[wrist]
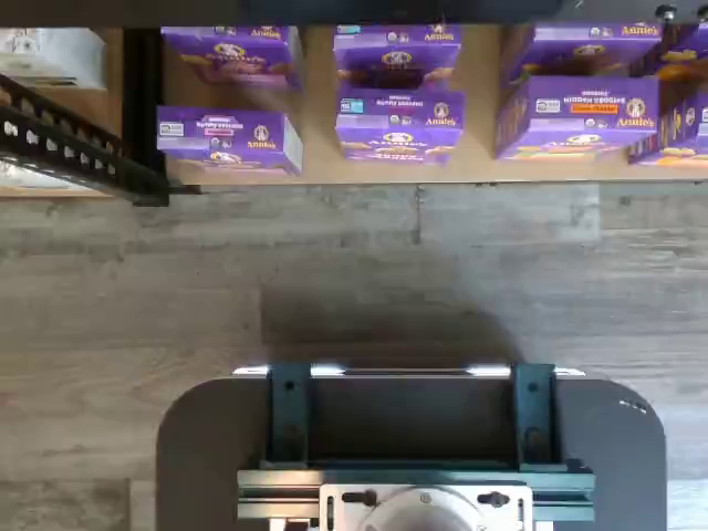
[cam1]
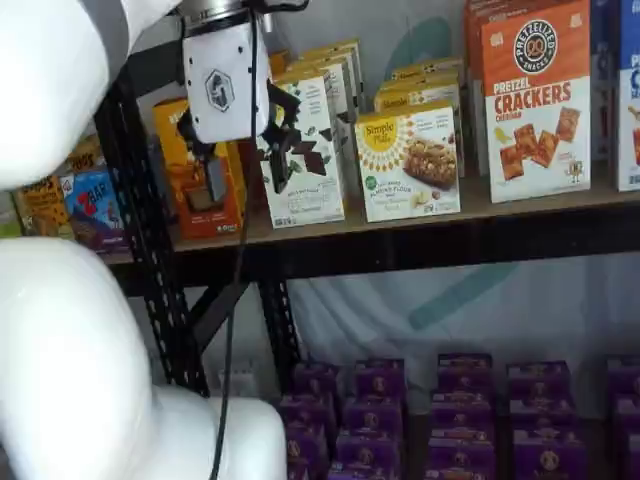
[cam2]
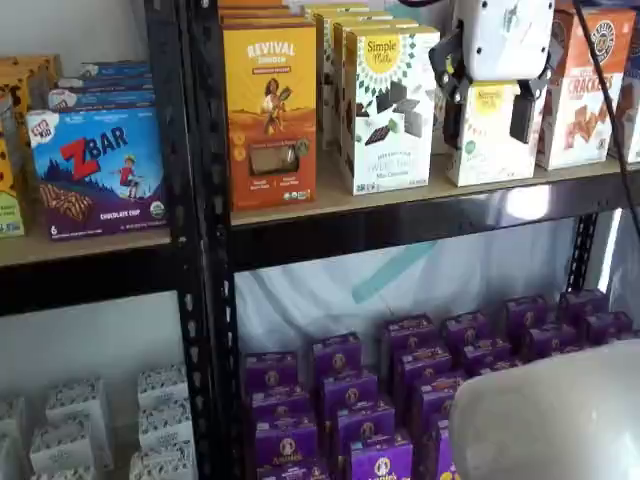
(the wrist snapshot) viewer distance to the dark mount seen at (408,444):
676 millimeters
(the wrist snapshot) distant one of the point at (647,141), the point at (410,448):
the point at (647,141)
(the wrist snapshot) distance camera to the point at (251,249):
1029 millimeters
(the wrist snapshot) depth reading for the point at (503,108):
880 millimeters
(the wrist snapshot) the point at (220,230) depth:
1031 millimeters
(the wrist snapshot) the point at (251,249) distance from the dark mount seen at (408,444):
466 millimeters
